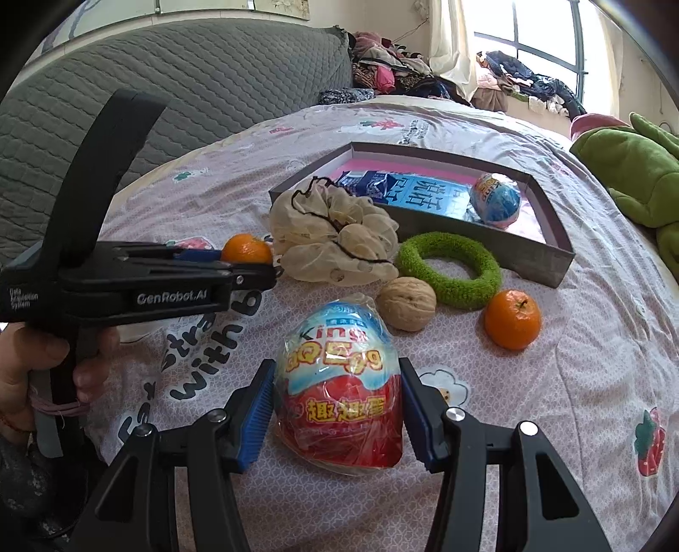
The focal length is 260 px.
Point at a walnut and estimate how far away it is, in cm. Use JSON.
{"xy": [406, 301], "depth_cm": 14.0}
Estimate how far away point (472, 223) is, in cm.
17.9
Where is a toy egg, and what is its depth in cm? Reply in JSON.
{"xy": [496, 194], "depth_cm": 19.3}
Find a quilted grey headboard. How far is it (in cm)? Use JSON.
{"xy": [229, 85], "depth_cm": 65.1}
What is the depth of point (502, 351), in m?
0.135
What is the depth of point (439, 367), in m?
0.133
